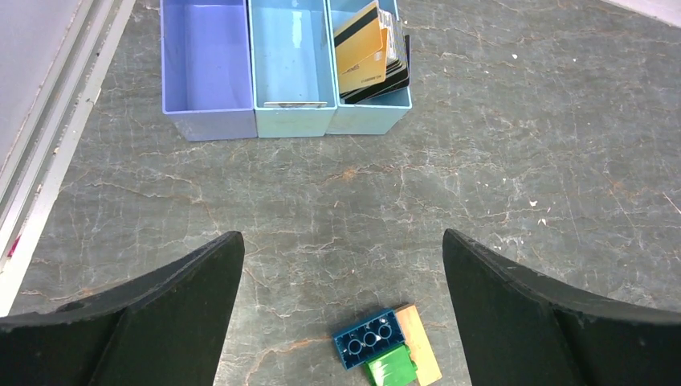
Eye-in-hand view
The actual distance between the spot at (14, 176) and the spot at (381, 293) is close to 363 mm.
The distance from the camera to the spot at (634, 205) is 453 mm.
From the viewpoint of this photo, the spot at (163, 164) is 344 mm away.
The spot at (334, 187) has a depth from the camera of 375 mm.
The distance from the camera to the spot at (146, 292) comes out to 83 mm.
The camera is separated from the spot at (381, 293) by 360 mm.
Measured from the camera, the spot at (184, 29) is 367 mm away.
